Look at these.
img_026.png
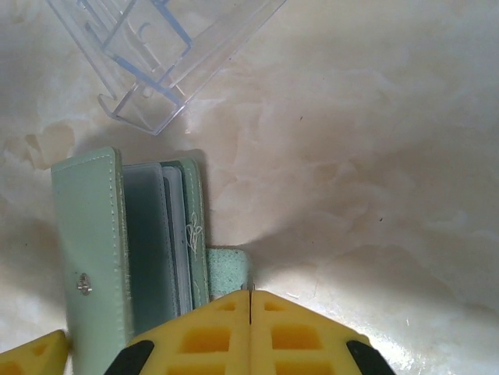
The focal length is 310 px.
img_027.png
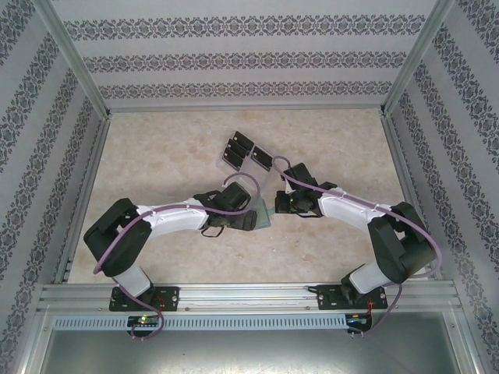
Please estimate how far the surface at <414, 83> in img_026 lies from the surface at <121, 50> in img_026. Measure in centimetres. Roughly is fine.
13

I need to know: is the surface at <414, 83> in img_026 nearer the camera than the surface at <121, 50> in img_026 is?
yes

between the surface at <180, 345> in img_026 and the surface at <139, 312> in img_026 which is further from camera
surface at <139, 312> in img_026

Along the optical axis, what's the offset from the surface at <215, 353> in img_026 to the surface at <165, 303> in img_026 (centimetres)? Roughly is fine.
7

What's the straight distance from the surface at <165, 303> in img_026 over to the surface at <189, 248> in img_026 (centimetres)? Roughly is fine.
3

